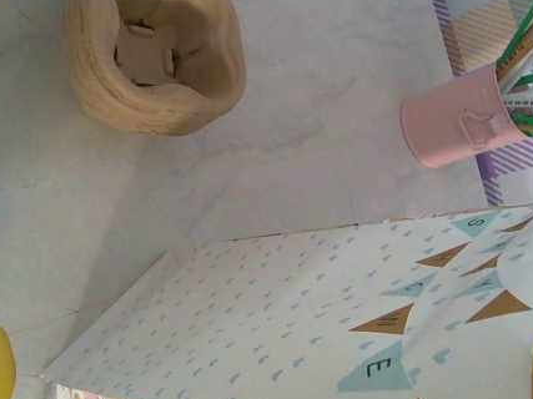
To be in line with the patterned paper seen at (377, 342), the fingertips should slide 3.1 cm to the right.
The patterned paper seen at (377, 342) appears at a camera distance of 11.2 cm.
